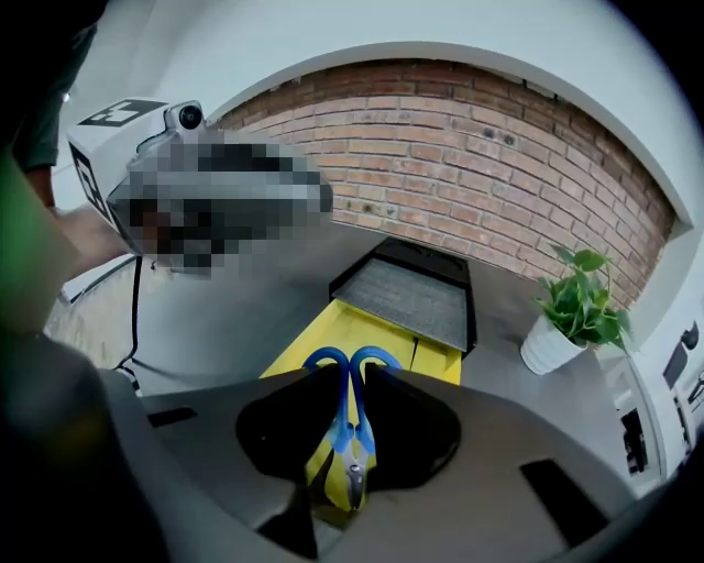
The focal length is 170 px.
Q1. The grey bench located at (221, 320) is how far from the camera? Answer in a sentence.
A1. Along the camera's viewing axis, the grey bench located at (221, 320) is 25.1 cm out.

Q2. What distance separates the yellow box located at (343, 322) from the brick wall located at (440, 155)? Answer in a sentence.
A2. The distance from the yellow box located at (343, 322) to the brick wall located at (440, 155) is 60.6 cm.

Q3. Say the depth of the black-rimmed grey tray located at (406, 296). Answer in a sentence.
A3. The black-rimmed grey tray located at (406, 296) appears at a camera distance of 24.5 cm.

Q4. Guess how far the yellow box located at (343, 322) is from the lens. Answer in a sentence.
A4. Measured from the camera, the yellow box located at (343, 322) is 26.3 cm away.

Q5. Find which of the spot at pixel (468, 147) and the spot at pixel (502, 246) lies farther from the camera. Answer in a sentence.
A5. When the spot at pixel (468, 147) and the spot at pixel (502, 246) are compared by camera distance, the farther is the spot at pixel (502, 246).

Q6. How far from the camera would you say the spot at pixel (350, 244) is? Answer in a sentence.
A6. The camera is separated from the spot at pixel (350, 244) by 54.5 cm.

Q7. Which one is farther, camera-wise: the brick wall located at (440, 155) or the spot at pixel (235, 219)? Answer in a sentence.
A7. Of the brick wall located at (440, 155) and the spot at pixel (235, 219), the one with the larger depth is the brick wall located at (440, 155).

